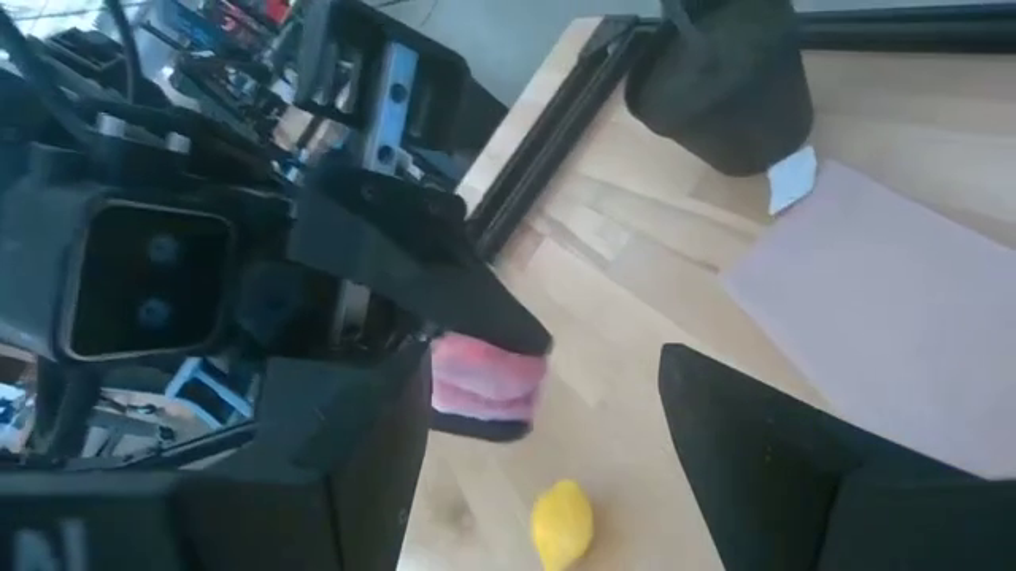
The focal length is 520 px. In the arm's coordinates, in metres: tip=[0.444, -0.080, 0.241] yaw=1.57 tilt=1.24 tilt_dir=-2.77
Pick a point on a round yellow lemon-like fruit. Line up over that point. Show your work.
Round yellow lemon-like fruit: pixel (562, 509)
Where the gripper would land: (914, 567)
Error right in the image ~ -0.174 m
Error up in the image ~ 0.058 m
Image right, in the arm's axes = (cos(yaw), sin(yaw)) = (cos(1.57), sin(1.57)) = (0.001, 1.000)
Image up, in the arm's axes = (-sin(yaw), cos(yaw)) = (-1.000, 0.001)
Move = error right * image right + error up * image up = -0.174 * (0.001, 1.000) + 0.058 * (-1.000, 0.001) = (-0.058, -0.174) m
Goal = tip + move = (0.444, -0.080) + (-0.058, -0.174) = (0.386, -0.254) m
Distance to move = sqrt((-0.058)**2 + (-0.174)**2) = 0.183 m
Lined up already (within 0.02 m)? 0.183 >= 0.02, so no
